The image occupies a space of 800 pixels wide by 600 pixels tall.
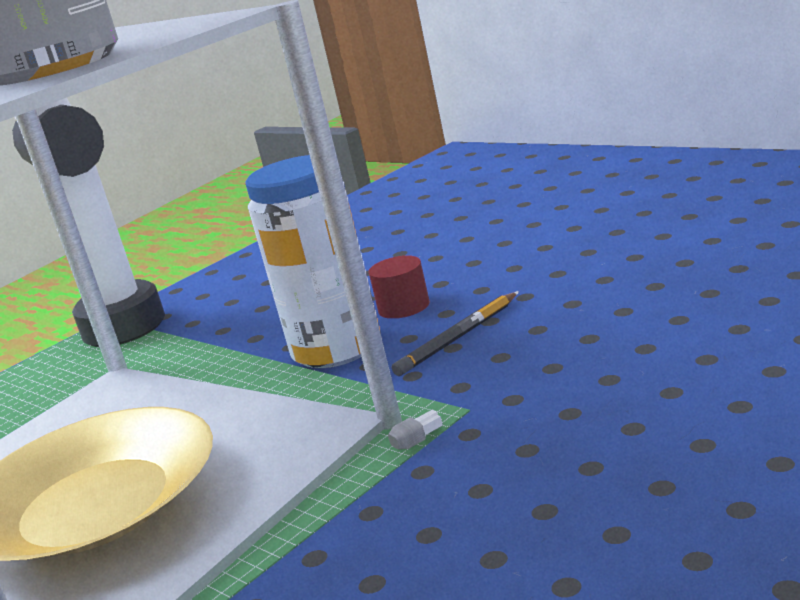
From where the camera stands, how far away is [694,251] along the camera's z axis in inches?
33.19

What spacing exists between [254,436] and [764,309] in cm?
36.3

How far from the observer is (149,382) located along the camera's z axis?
0.818m

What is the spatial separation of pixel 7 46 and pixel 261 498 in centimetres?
29.2

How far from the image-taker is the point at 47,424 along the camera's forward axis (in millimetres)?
788

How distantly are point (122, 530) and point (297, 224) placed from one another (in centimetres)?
24.9

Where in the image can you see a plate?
(97, 479)

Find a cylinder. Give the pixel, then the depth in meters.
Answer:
[399,287], 0.837 meters

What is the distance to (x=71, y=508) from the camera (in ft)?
2.153

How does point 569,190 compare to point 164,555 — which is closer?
point 164,555

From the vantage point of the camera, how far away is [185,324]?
3.080ft

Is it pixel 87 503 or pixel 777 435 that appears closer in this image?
pixel 777 435

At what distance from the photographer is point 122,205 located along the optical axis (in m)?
4.135

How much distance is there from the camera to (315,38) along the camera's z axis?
4.982 meters

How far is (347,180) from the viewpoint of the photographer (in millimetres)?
2192

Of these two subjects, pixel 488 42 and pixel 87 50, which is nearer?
pixel 87 50

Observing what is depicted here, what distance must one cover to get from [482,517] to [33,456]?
32.1cm

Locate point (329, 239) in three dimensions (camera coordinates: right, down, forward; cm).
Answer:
(-5.1, -4.3, 74.9)

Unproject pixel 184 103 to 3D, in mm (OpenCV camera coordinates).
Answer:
(-901, -822, 4358)
